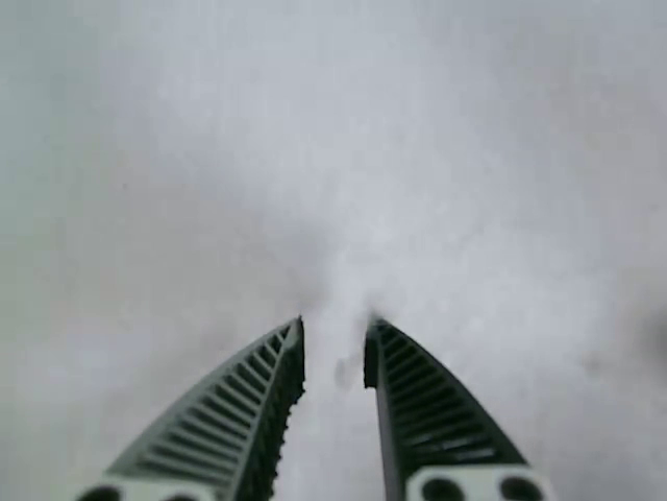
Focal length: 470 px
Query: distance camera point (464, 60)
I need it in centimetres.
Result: Roughly 14.4 cm.
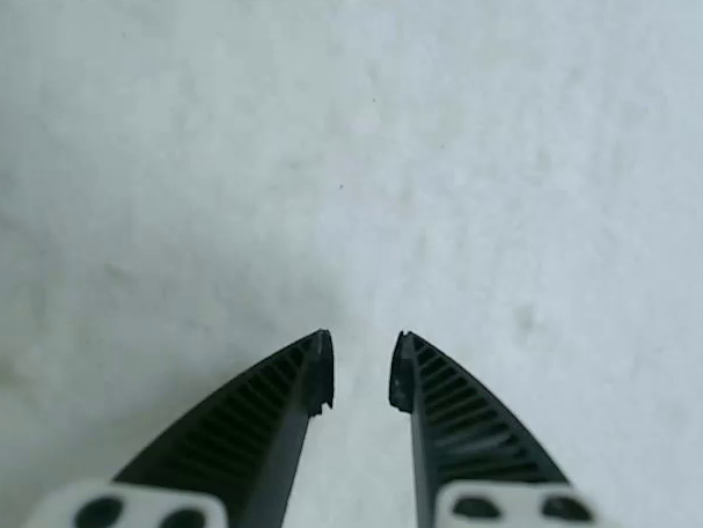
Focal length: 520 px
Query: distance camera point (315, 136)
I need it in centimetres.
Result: Roughly 16.9 cm.
